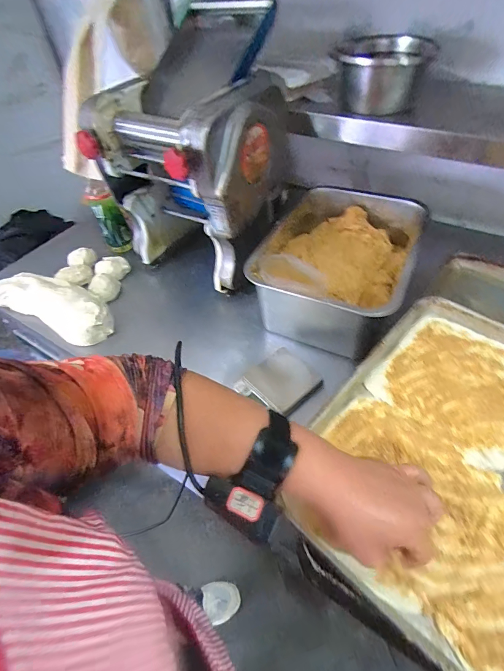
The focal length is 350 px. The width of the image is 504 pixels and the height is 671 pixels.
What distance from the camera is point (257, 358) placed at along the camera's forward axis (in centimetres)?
67.5

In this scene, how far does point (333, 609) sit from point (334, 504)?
3.304 ft

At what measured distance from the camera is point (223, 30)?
0.71 m

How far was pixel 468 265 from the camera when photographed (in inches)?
25.78

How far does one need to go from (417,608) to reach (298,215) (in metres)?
0.68

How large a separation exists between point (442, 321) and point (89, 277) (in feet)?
2.42

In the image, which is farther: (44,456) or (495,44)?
(495,44)

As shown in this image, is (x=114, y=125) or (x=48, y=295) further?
(x=48, y=295)

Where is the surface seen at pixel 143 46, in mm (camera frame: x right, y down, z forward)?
(-225, -598, 734)

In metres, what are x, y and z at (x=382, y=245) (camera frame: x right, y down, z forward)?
(0.268, -0.185, 0.729)

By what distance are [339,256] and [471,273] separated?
24.0cm

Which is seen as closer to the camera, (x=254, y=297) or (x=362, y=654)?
(x=254, y=297)

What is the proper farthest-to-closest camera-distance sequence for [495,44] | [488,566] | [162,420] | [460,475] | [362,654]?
[362,654]
[495,44]
[460,475]
[488,566]
[162,420]

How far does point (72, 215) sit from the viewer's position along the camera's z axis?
1.55 metres

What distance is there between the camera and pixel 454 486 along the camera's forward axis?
396 millimetres

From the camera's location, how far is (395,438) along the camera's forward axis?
43.4cm

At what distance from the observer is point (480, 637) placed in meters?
0.31

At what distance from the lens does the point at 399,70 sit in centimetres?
60.4

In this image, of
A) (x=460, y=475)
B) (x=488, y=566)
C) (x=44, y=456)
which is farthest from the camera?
(x=460, y=475)

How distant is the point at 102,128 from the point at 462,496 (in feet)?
2.64

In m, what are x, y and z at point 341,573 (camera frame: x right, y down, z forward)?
(0.087, 0.232, 0.345)

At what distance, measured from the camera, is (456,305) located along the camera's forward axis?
55.4 cm

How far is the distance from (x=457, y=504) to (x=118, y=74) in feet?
2.96
